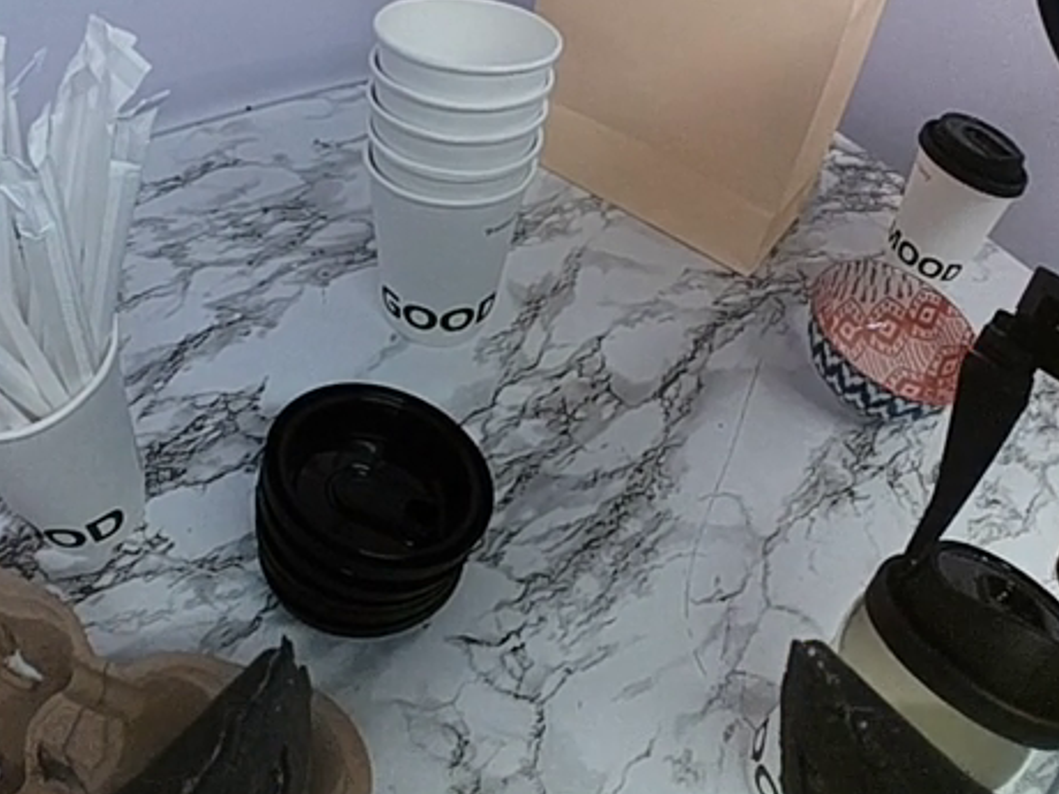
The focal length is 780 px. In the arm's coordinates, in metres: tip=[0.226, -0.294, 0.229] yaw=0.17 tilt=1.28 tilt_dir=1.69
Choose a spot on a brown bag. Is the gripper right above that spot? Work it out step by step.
Brown bag: at (721, 19)
Spot straight below the gripper: below the picture
Offset right in the picture ≈ 0.123 m
Offset up in the picture ≈ 0.407 m
Picture right, in the arm's axes = (cos(yaw), sin(yaw)) = (cos(0.17), sin(0.17)) = (0.986, 0.169)
Picture up, in the arm's axes = (-sin(yaw), cos(yaw)) = (-0.169, 0.986)
Move = offset right × picture right + offset up × picture up = 0.123 × (0.986, 0.169) + 0.407 × (-0.169, 0.986) = (0.052, 0.422) m
New position = tip + move = (0.226, -0.294) + (0.052, 0.422) = (0.278, 0.128) m
Distance to move = √(0.052² + 0.422²) = 0.425 m
Lined up (within 0.02 m)? 0.425 ≥ 0.02, so no
